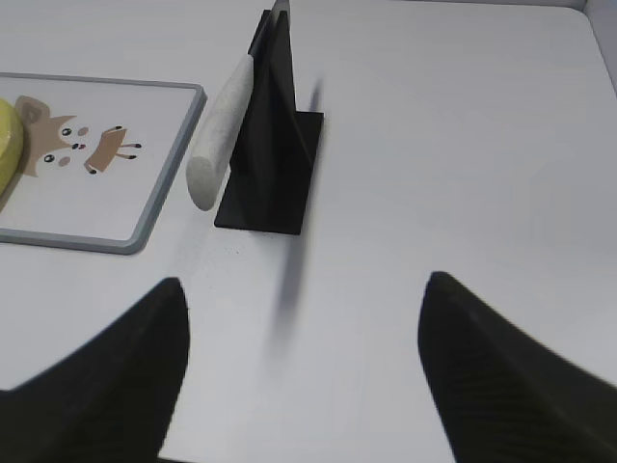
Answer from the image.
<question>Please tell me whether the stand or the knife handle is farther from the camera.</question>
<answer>Of the stand and the knife handle, the one farther from the camera is the stand.</answer>
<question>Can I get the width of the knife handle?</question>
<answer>The knife handle is approximately 2.4 cm in width.</answer>
